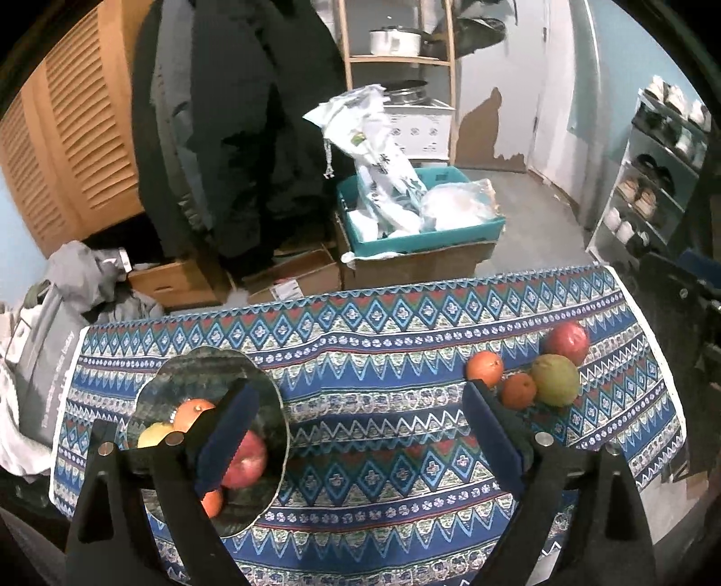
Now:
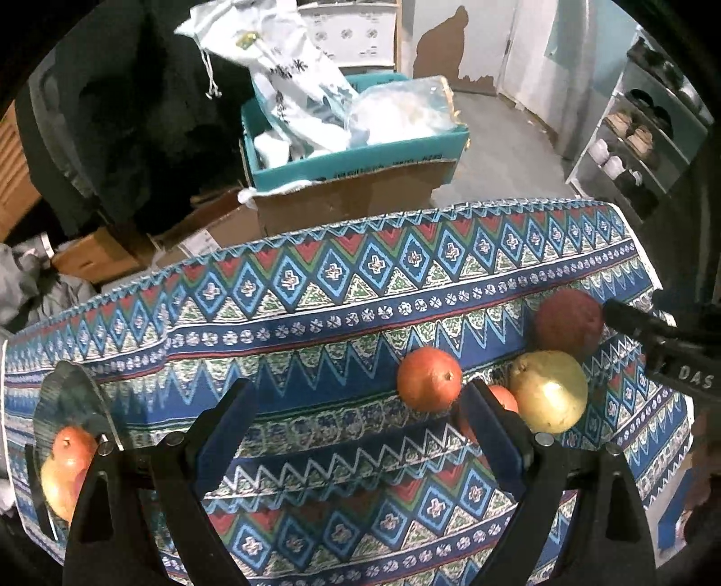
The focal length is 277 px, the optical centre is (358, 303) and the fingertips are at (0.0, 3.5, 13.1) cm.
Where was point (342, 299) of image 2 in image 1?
[433, 326]
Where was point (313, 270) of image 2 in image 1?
[416, 308]
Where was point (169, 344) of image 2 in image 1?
[323, 342]
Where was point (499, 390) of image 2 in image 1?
[524, 374]
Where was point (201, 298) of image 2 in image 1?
[346, 317]
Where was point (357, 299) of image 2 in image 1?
[441, 327]
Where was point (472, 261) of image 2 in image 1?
[507, 308]
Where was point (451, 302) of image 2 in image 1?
[494, 332]
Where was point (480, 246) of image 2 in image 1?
[511, 299]
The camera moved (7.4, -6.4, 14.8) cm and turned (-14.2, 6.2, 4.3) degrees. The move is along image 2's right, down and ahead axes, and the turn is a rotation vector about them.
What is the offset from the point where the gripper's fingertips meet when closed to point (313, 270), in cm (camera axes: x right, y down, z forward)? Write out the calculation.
Match in image 1: (416, 308)
Lens distortion: small
With the camera's turn undone = (416, 308) rotated by (14.2, -6.2, -4.3) degrees = (384, 235)
Disparity in x = 384 - 313 = 71 px
Pixels from centre = 384 - 358 = 26 px
Depth = (focal length × move right - pixels from centre × move ahead) / disparity = (277 × 7.4 - 26 × 14.8) / 71 = (2049.8 - 384.8) / 71 = 1665 / 71 = 23.5 cm
Right of the camera ≈ -3.9 cm
Down from the camera ≈ -2.9 cm
Offset = (right, down, depth) - fingertips = (-3.9, -2.9, 23.5) - (0.0, 3.5, 13.1) = (-3.9, -6.4, 10.4) cm
Between the fingers? no
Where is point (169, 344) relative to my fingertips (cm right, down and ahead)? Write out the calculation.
Match in image 1: (323, 342)
Lens distortion: too large to triangulate
Estimated depth ≈ 18.2 cm
Right of the camera ≈ -15.1 cm
Down from the camera ≈ 3.2 cm
Offset = (right, down, depth) - fingertips = (-15.1, 3.2, 18.2) - (0.0, 3.5, 13.1) = (-15.1, -0.3, 5.1) cm
Between the fingers? no
